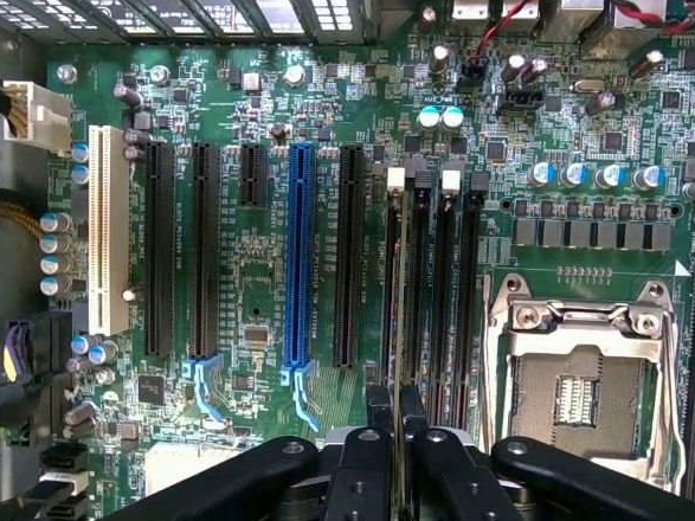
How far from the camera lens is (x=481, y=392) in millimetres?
191

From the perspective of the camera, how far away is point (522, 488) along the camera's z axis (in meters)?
0.096

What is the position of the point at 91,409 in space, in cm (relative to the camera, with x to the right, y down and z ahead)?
(-11.5, 6.7, 20.9)

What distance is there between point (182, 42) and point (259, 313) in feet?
0.393

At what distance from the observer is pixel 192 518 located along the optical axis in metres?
0.078

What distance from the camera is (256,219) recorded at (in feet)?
0.656

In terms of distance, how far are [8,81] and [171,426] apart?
0.162 metres

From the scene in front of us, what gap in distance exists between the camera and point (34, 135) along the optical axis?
0.184 meters

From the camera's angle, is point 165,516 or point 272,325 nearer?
point 165,516

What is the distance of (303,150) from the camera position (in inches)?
7.41

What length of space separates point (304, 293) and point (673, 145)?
0.519 feet

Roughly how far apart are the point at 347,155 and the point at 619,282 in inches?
4.78

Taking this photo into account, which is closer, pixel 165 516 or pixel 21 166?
pixel 165 516

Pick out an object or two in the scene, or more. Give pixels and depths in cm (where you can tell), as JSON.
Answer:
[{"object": "ram", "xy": [398, 334]}, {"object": "white clips", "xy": [393, 178], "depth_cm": 17.6}, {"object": "processor socket", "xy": [574, 386], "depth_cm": 18.7}]

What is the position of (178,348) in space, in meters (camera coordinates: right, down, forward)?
(-0.074, 0.039, 0.205)

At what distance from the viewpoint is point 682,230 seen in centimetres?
18.2

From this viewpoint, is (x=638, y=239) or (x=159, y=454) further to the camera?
(x=159, y=454)

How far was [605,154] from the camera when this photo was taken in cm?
18.4
